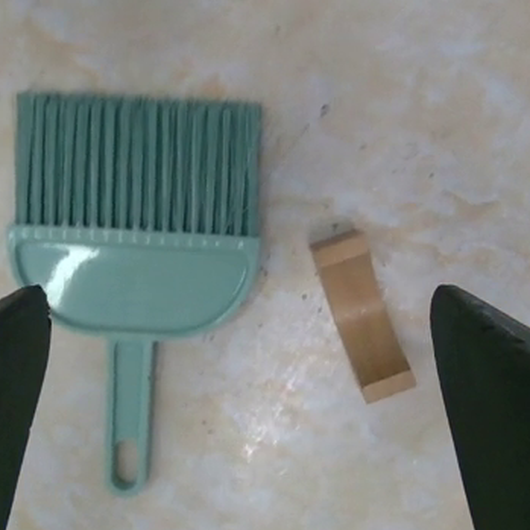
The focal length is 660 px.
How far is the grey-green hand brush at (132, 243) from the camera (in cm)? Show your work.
True size ≈ 19.6 cm
Opposite edges: (121, 492), (140, 98)
Size in pixels = √((140 − 121)² + (492 − 98)²) = 394 px
Distance = focal length × true size ÷ size in pixels = 660 × 19.6 ÷ 394 = 32.8 cm
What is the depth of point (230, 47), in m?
0.315
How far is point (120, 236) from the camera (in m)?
0.316
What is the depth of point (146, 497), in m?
0.329
